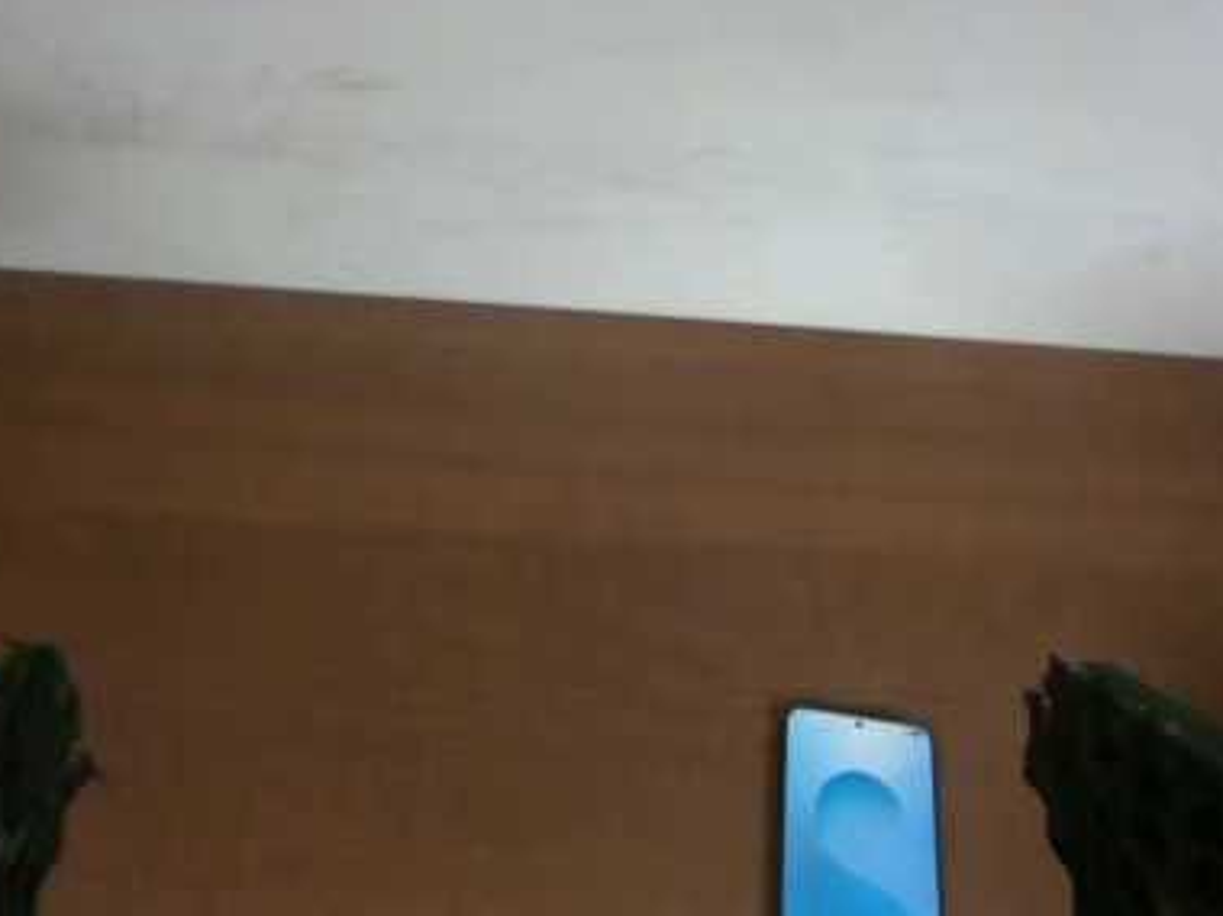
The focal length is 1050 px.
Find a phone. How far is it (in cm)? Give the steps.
Pixel: (863, 866)
Endpoints: (785, 811), (937, 811)
Size in pixels = 937 - 785 = 152 px
True size ≈ 7.5 cm
Depth = focal length * true size / size in pixels = 1050 * 7.5 / 152 = 51.8 cm
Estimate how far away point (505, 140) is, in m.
0.536
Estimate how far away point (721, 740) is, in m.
0.519
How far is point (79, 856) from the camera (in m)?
0.460
